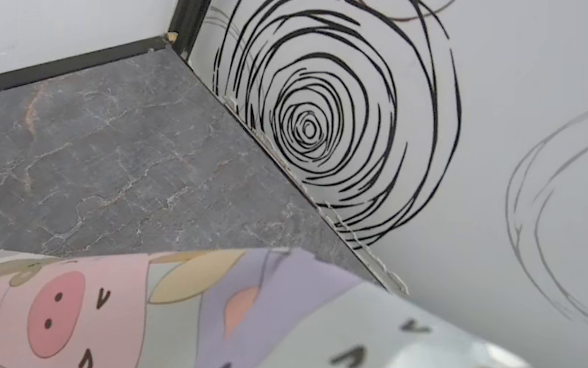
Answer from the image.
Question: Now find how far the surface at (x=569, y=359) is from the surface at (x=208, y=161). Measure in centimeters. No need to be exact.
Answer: I get 39 centimeters.

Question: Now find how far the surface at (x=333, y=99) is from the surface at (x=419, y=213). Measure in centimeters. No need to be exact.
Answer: I get 15 centimeters.

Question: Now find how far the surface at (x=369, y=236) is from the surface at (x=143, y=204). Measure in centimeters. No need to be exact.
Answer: I get 28 centimeters.

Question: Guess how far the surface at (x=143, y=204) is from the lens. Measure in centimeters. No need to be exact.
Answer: It's 44 centimeters away.

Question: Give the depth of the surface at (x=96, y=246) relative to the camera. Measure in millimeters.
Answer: About 384 millimeters.

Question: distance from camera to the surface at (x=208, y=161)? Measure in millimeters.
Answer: 524 millimeters from the camera.

